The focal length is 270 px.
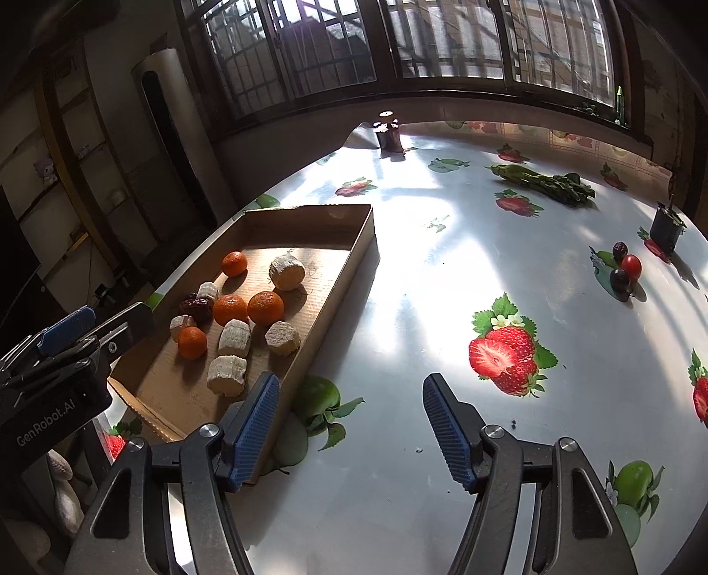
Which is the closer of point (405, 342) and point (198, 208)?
point (405, 342)

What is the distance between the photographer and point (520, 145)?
0.452 metres

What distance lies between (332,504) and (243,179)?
6.950 feet

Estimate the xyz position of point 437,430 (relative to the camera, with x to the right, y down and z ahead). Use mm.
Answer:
(34, 49, 95)

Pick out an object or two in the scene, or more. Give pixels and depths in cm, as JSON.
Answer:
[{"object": "table", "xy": [398, 275], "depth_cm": 26.0}]

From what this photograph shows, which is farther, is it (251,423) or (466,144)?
(466,144)

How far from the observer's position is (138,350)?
0.230 meters

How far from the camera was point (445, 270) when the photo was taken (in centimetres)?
25.1

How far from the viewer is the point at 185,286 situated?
0.291 metres

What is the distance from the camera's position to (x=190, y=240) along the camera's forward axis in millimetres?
1468

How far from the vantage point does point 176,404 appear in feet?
0.660

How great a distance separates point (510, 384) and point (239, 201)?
88.95 inches

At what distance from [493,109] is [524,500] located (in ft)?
4.317

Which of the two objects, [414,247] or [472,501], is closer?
[472,501]

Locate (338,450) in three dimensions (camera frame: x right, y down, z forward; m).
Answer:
(-0.007, 0.094, 0.158)

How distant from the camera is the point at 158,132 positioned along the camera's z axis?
1177 millimetres

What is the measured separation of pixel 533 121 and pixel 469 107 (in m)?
0.299

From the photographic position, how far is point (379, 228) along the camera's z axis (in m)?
0.326
